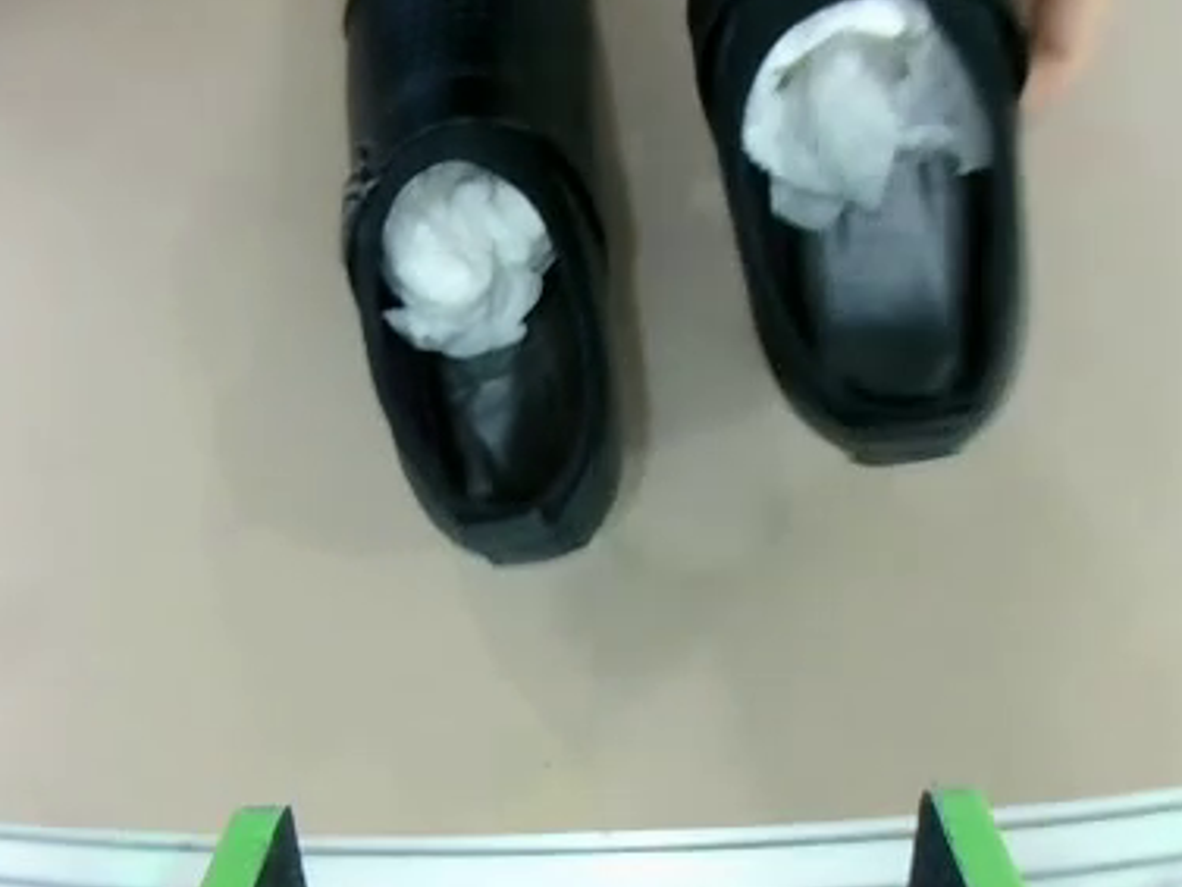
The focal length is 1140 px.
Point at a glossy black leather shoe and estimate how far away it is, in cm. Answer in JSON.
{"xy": [471, 4], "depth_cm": 33.8}
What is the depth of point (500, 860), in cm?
56.5
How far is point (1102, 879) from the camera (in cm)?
53.8
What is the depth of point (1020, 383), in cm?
38.9
